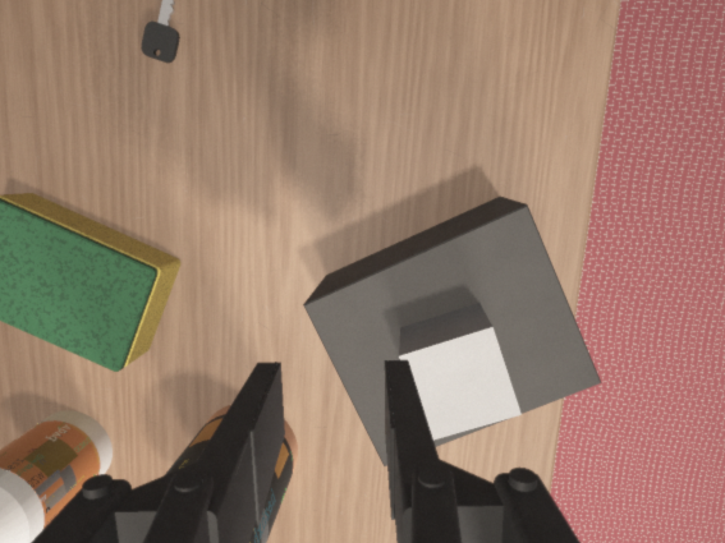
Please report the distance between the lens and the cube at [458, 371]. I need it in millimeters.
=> 215 mm
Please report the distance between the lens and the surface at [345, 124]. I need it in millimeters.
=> 311 mm
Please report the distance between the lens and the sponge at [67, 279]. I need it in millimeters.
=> 304 mm
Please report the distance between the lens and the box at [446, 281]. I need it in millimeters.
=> 248 mm
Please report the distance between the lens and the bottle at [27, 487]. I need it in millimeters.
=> 293 mm
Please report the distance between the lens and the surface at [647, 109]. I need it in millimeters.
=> 1151 mm
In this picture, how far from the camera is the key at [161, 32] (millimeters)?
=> 307 mm
